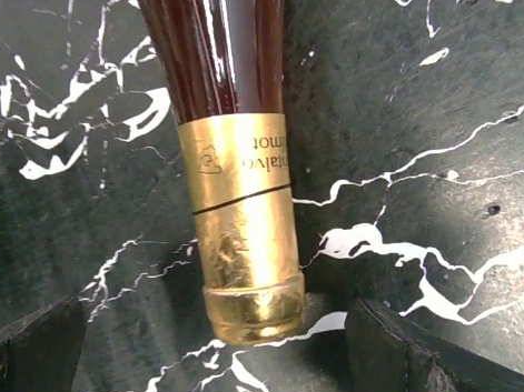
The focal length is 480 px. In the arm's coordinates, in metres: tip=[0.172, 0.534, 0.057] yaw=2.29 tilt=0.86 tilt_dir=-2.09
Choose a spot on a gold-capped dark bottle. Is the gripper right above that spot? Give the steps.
Gold-capped dark bottle: pixel (211, 19)
Where the gripper would land: (215, 309)
Error right in the image ~ 0.009 m
Error up in the image ~ 0.077 m
Image right, in the arm's axes = (cos(yaw), sin(yaw)) = (cos(2.29), sin(2.29)) = (-0.659, 0.752)
Image up, in the arm's axes = (-sin(yaw), cos(yaw)) = (-0.752, -0.659)
Move = error right * image right + error up * image up = 0.009 * (-0.659, 0.752) + 0.077 * (-0.752, -0.659) = (-0.064, -0.044) m
Target = tip + move = (0.172, 0.534) + (-0.064, -0.044) = (0.108, 0.490) m
Length of the move = sqrt((-0.064)**2 + (-0.044)**2) = 0.078 m
Lined up (within 0.02 m)? 0.078 >= 0.02, so no
